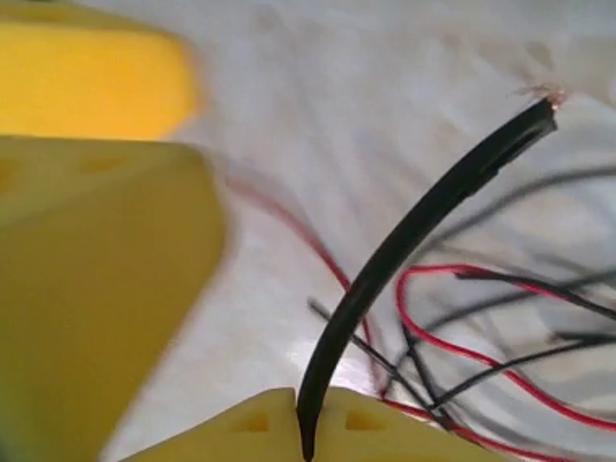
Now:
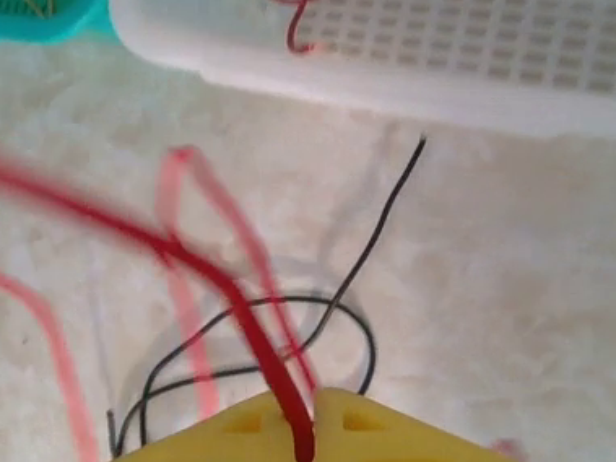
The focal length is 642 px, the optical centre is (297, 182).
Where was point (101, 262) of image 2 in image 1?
[360, 62]
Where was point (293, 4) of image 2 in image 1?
out of view
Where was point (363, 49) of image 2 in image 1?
out of view
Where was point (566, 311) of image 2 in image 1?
out of view
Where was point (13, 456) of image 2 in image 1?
[236, 293]
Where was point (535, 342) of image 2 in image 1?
out of view
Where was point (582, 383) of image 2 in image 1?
out of view
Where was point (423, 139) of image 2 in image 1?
out of view
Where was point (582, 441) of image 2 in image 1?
out of view
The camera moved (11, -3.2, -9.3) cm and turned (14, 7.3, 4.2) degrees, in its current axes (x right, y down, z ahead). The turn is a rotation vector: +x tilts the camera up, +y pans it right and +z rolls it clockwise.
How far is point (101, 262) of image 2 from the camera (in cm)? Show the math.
Same point in image 1: (360, 62)
Lens distortion: small
Corrected for the turn = (360, 62) rotated by (-14, -7.3, -4.2) degrees = (274, 219)
Parallax in x = 274 - 101 = 173 px
Pixels from centre = 274 - 297 = -23 px
Depth = (focal length · move right - pixels from centre · move ahead) / parallax = (642 · 11 - (-23) · (-9.3)) / 173 = (7062 - 213.9) / 173 = 6848.1 / 173 = 39.6 cm
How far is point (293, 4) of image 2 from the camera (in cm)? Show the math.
Same point in image 1: out of view, so can't triangulate
Estimated depth ≈ 36.4 cm
